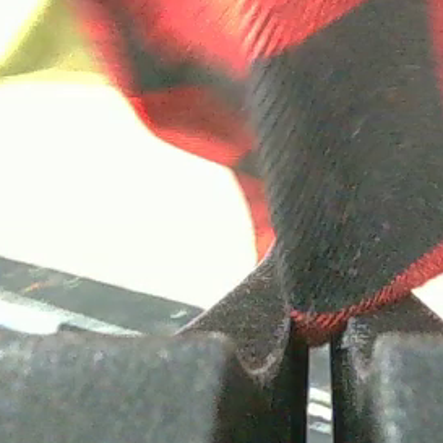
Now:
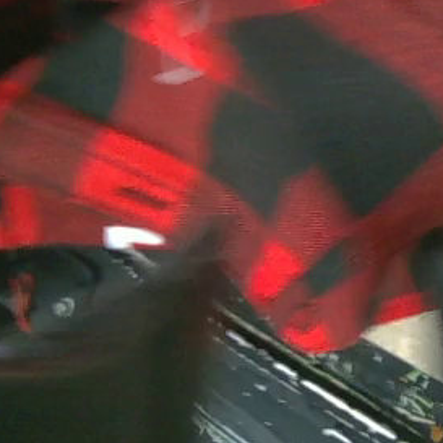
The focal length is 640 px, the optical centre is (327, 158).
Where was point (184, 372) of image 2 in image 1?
on the gripper
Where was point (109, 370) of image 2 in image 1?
on the gripper
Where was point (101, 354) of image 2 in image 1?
on the gripper
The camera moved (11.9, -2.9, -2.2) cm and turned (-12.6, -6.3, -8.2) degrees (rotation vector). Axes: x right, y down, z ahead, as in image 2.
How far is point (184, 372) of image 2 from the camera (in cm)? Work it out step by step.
Match in image 1: it moves with the camera, so can't triangulate
Depth by eye ≈ 11.7 cm
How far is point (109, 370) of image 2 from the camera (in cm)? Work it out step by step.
Match in image 1: it moves with the camera, so can't triangulate
Depth by eye ≈ 7.8 cm
